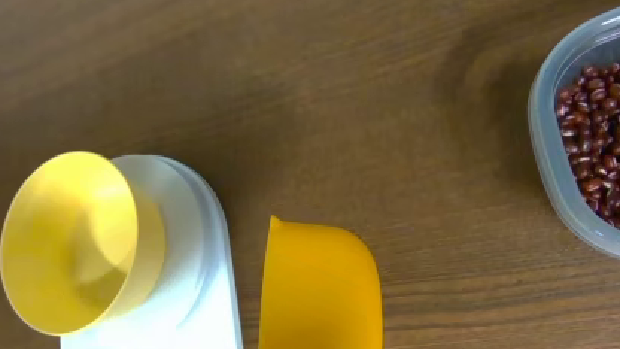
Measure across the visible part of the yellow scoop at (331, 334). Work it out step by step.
Real size ≈ 2.9 cm
Edge pixels: (259, 330), (381, 338)
Size in pixels = sqrt((381 - 259)^2 + (338 - 330)^2) = 122 px
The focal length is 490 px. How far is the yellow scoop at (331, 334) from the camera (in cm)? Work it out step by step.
Depth = focal length * real size / size in pixels = 490 * 2.9 / 122 = 11.6 cm
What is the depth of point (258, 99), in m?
0.371
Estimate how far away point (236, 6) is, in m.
0.396
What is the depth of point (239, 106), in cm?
37.7
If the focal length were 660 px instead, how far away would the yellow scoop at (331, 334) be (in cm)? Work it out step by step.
Depth = focal length * real size / size in pixels = 660 * 2.9 / 122 = 15.7 cm
